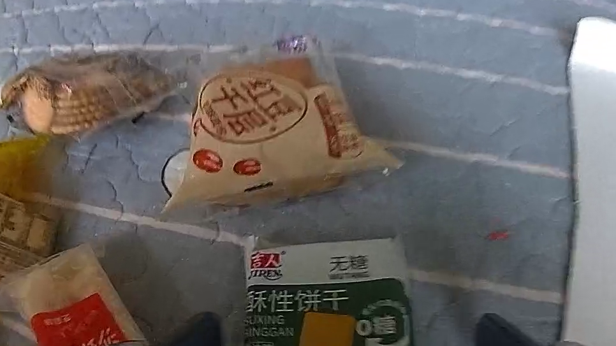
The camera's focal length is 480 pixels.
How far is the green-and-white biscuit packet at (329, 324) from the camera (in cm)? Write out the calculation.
Actual size ≈ 5.0 cm
Opposite edges: (245, 331), (410, 318)
Apparent size = √((410 − 245)² + (331 − 318)²) = 166 px
Distance from the camera = focal length × actual size / apparent size = 480 × 5.0 / 166 = 14.5 cm
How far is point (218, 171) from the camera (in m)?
0.167
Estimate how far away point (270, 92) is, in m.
0.190
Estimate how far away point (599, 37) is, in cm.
24.7
